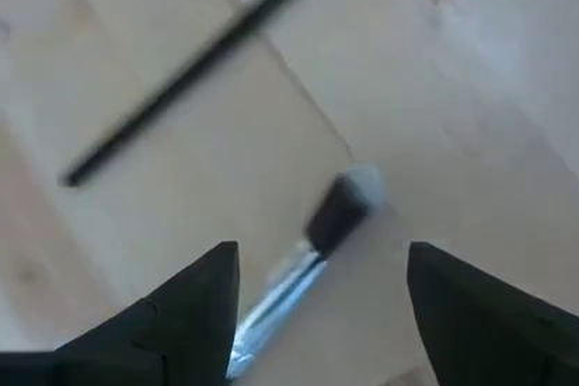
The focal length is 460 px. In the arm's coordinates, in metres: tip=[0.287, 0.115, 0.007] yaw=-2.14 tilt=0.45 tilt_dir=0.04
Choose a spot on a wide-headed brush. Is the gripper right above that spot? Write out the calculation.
Wide-headed brush: pixel (324, 216)
Spot straight below the gripper: (339, 242)
Gap right in the image ≈ -0.005 m
Gap up in the image ≈ 0.008 m
Image right, in the arm's axes = (cos(yaw), sin(yaw)) = (cos(-2.14), sin(-2.14)) = (-0.539, -0.842)
Image up, in the arm's axes = (-sin(yaw), cos(yaw)) = (0.842, -0.539)
Move = gap right · image right + gap up · image up = -0.005 · (-0.539, -0.842) + 0.008 · (0.842, -0.539) = (0.009, 0.000) m
New position = tip + move = (0.287, 0.115) + (0.009, 0.000) = (0.296, 0.115) m
Distance to move = √(0.009² + 0.000²) = 0.009 m
Lined up (within 0.02 m)? 0.009 < 0.02, so yes
